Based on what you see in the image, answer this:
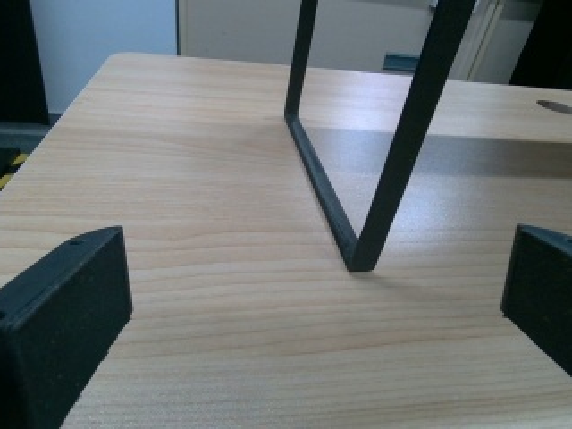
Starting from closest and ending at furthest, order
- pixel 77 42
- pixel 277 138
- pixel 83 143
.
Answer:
pixel 83 143 < pixel 277 138 < pixel 77 42

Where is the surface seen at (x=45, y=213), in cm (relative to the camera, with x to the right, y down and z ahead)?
(-12.4, 0.0, 19.3)

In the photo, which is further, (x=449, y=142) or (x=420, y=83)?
(x=449, y=142)

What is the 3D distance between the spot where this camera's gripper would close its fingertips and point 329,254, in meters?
0.088

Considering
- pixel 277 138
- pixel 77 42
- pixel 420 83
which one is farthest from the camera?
pixel 77 42

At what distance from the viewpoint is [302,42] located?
1.004 ft

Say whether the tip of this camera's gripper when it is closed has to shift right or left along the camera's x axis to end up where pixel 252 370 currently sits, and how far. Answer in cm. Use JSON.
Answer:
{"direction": "left", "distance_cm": 1.8}

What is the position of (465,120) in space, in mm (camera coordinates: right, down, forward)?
(186, -98, 408)

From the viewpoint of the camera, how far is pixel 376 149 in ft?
1.031

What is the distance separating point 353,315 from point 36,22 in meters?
1.551

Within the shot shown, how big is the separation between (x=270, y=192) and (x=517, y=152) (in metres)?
0.246

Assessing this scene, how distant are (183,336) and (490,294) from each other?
146 millimetres

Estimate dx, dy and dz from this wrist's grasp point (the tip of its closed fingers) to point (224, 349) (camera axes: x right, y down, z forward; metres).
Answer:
(-0.030, 0.044, 0.031)

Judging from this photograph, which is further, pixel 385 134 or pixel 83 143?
pixel 385 134

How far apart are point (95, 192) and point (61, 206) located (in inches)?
0.79

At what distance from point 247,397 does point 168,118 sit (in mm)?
242

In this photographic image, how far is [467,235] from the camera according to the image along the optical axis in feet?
0.759

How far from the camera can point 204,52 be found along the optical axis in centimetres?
142.1

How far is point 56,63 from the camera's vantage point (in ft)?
4.386

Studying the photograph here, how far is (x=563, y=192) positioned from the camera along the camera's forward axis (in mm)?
297

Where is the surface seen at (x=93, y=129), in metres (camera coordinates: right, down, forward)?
(-0.140, -0.062, 0.276)

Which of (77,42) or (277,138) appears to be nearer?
(277,138)

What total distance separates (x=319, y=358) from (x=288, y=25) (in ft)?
4.830

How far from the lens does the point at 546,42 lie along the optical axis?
1.361 meters

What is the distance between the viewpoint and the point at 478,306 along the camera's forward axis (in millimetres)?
183

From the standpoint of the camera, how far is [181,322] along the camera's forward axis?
0.151m

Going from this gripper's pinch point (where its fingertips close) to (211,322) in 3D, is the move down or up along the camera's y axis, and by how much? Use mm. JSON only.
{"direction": "down", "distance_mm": 37}
